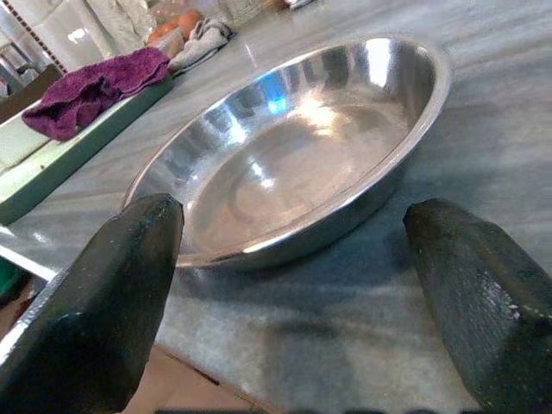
distant one of pixel (x=154, y=91), pixel (x=297, y=166) = pixel (x=154, y=91)
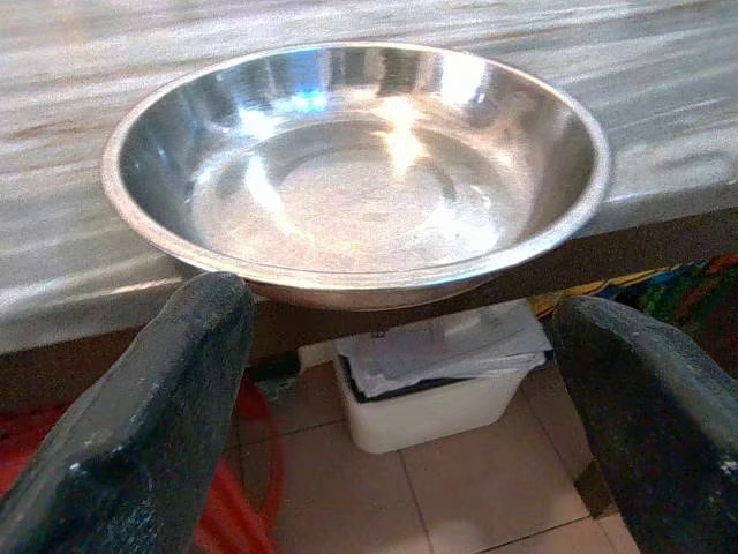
distant one of pixel (x=429, y=277), the bowl @ (x=359, y=172) = the bowl @ (x=359, y=172)
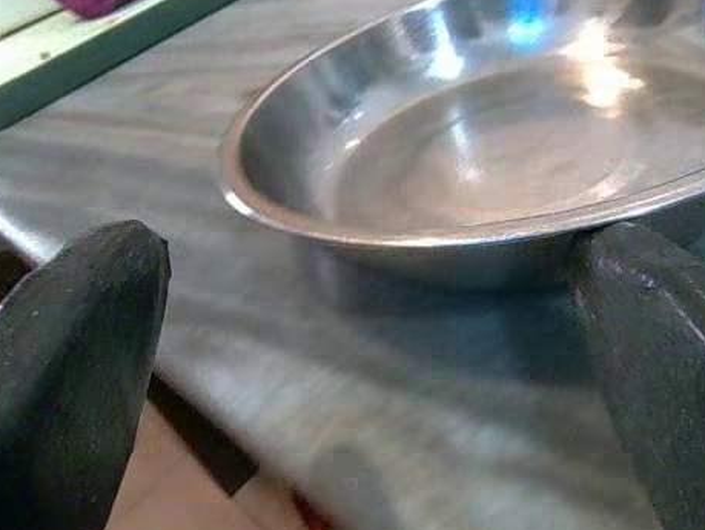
distant one of pixel (x=389, y=68), the bowl @ (x=544, y=119) = pixel (x=389, y=68)
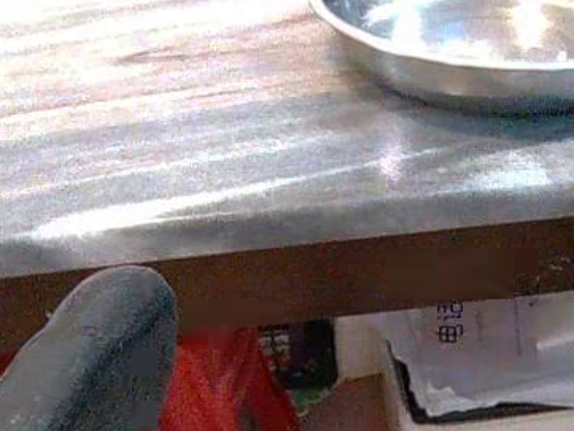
distant one of pixel (x=371, y=376), pixel (x=112, y=23) = pixel (x=371, y=376)
